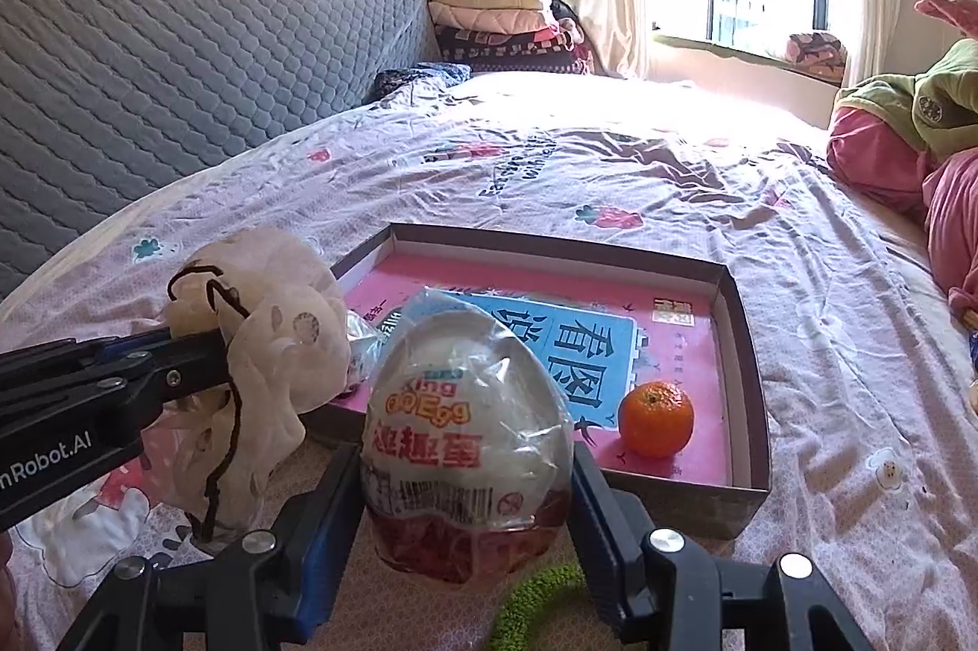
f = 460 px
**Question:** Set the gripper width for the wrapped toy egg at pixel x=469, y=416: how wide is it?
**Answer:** 46 mm

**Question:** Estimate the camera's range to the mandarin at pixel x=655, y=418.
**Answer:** 201 mm

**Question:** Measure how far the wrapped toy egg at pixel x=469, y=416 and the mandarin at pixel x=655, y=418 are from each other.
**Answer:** 145 mm

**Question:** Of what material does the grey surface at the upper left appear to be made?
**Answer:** Padded, quilted fabric

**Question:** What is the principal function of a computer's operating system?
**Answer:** An operating system manages the computer's hardware and provides services to the programs that run on it.

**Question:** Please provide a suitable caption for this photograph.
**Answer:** A gripper holds a plastic-wrapped toy egg above a bed with a patterned sheet.

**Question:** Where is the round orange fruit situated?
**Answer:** The fruit is inside the shallow, open box with the pink interior.

